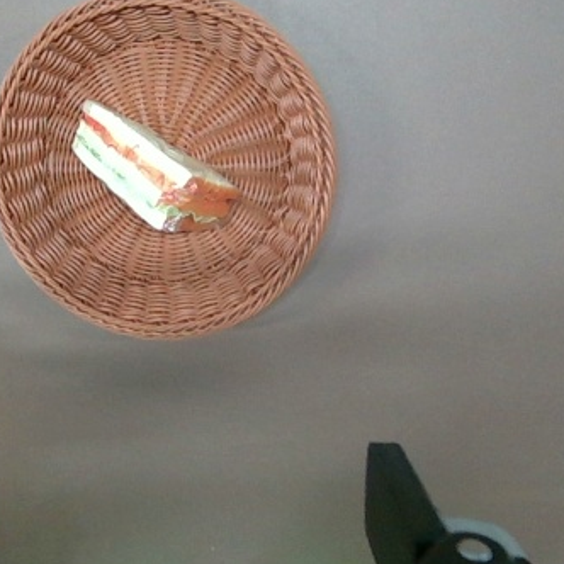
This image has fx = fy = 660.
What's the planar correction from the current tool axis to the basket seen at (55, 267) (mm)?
Shift 137mm left and 40mm down.

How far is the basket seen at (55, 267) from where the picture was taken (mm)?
583mm or so.

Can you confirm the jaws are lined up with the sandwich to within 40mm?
no

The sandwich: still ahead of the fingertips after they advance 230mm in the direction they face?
yes

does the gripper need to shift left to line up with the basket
yes

